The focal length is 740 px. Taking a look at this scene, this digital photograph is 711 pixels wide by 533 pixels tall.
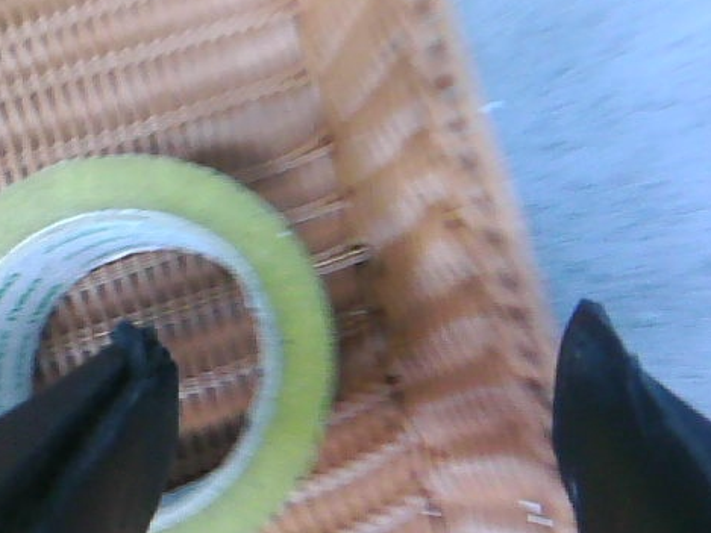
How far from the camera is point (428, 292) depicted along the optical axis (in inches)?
8.62

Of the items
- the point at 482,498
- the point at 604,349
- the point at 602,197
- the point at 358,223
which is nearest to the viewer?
the point at 604,349

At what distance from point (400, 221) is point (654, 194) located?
10.4 cm

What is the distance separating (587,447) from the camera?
0.345 ft

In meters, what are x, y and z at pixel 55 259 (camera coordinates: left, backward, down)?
(0.084, -0.214, -0.002)

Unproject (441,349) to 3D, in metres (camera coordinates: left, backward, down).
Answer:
(-0.025, -0.219, 0.024)

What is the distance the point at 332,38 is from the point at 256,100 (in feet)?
0.125

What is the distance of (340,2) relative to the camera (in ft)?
0.740

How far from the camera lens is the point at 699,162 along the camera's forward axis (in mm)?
266

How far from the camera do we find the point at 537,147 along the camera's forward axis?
0.875 feet

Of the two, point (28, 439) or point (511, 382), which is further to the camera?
point (511, 382)

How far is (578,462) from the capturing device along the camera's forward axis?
108mm

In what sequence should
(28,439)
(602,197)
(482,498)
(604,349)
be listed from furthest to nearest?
1. (602,197)
2. (482,498)
3. (604,349)
4. (28,439)

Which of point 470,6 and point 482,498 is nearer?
point 482,498

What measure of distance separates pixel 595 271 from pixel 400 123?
3.87 inches

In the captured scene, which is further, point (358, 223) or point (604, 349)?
point (358, 223)

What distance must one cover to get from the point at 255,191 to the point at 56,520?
180mm

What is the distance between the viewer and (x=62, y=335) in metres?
0.247

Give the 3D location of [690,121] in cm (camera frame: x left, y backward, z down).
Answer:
(-12.3, -26.8, -5.3)

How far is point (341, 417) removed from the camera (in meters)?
0.245

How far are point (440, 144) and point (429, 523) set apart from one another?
0.121 meters

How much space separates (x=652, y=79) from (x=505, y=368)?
0.458 ft

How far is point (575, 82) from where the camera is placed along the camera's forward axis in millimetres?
269
